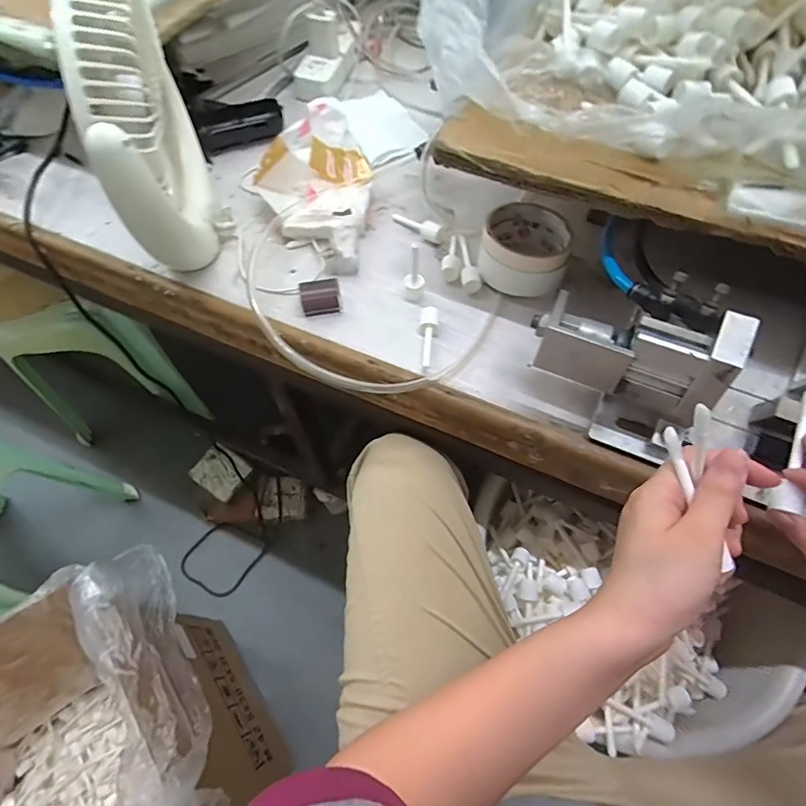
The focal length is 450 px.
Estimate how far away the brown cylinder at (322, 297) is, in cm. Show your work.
Opposite edges: (299, 300), (340, 294)
Physical size ≈ 4.0 cm
Size in pixels = √((340 - 299)² + (300 - 294)²) = 41 px
Distance from the camera = focal length × physical size / size in pixels = 450 × 4.0 / 41 = 43.9 cm
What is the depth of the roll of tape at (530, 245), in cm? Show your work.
Opposite edges: (524, 202), (524, 298)
Physical size ≈ 9.6 cm
Size in pixels = 298 - 202 = 96 px
Distance from the camera = focal length × physical size / size in pixels = 450 × 9.6 / 96 = 45.0 cm
